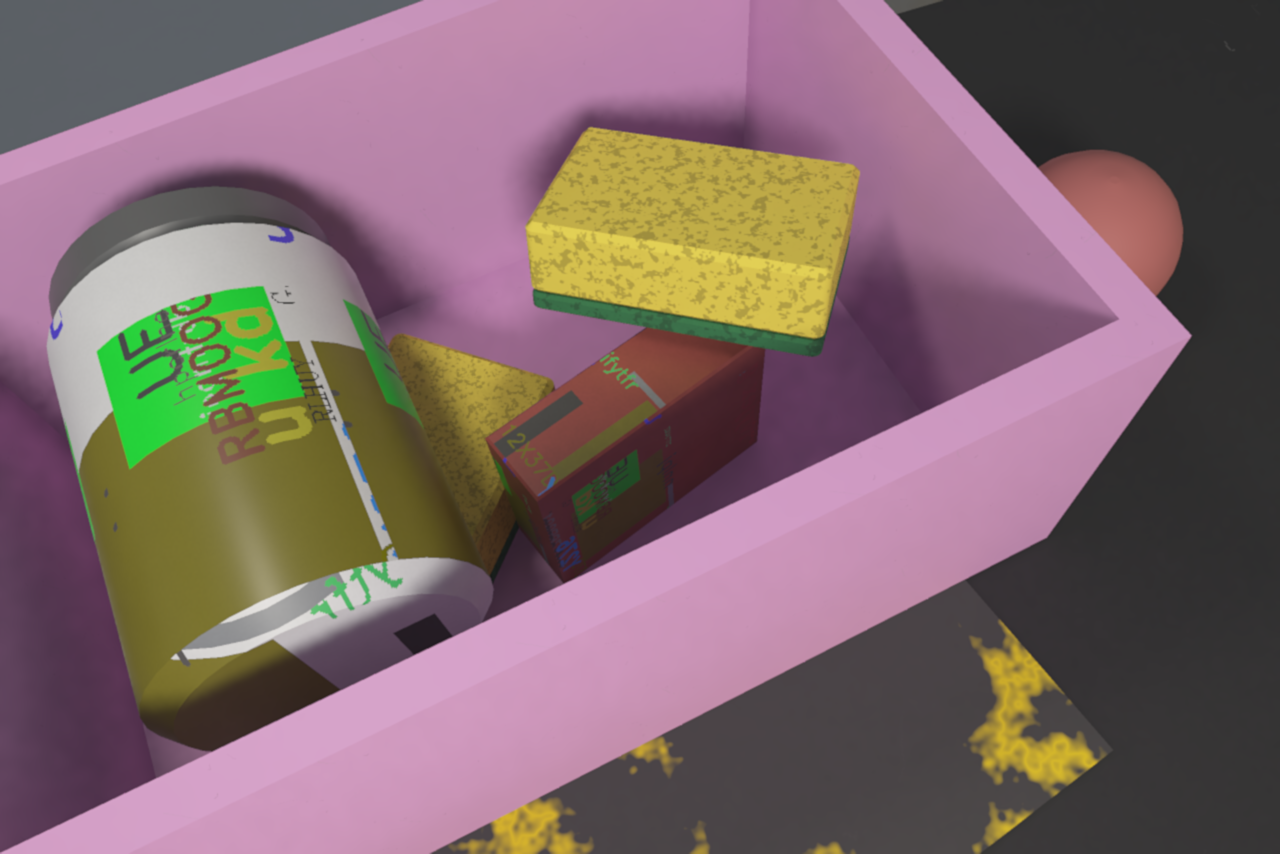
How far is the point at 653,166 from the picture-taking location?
0.313m

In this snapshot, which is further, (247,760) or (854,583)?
(854,583)

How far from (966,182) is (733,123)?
0.143 m

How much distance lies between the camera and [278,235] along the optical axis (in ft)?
0.945

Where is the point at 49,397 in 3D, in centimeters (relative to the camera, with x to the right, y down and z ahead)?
(-20.2, -1.0, 36.1)

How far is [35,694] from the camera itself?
27.5cm

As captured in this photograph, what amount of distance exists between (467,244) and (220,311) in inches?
5.61

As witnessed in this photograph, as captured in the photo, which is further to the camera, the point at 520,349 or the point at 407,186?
the point at 520,349

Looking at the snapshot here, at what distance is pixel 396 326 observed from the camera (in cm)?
40.4

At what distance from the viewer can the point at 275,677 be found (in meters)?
0.247

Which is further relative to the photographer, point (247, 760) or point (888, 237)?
point (888, 237)

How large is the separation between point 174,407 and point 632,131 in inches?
7.94

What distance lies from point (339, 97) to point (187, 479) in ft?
0.443

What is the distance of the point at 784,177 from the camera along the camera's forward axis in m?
0.308

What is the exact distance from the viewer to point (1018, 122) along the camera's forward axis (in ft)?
1.449

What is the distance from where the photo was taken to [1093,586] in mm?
344

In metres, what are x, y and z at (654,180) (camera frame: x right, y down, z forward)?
(0.004, -0.072, 0.308)

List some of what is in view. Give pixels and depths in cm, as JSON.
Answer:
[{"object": "jar", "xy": [249, 464], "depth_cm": 24.3}]
